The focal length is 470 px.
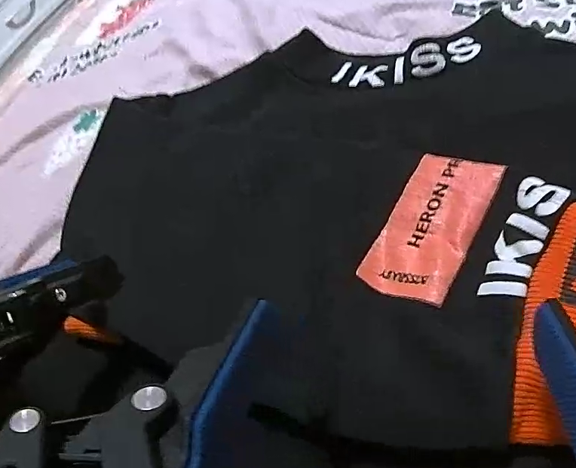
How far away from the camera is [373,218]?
0.198 m

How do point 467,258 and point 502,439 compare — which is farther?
point 467,258

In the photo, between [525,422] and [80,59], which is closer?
[525,422]

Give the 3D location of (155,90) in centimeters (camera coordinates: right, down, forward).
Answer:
(-11.6, -11.6, 36.7)

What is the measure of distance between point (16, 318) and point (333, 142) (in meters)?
0.175

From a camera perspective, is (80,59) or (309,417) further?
(80,59)

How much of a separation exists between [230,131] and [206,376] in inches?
8.26

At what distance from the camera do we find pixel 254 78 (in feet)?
0.981

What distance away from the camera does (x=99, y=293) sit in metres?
0.208

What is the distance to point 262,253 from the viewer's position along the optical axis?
0.208 metres

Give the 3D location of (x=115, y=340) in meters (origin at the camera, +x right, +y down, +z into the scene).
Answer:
(-0.090, 0.054, 0.221)

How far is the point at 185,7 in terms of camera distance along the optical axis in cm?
45.0

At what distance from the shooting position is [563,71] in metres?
0.198

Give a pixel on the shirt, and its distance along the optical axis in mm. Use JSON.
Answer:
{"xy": [295, 185], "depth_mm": 230}

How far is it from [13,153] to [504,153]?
0.481 m

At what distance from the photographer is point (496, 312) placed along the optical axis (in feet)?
0.479

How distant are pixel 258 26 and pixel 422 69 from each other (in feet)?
0.557

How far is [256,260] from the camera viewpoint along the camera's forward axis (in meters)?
0.206
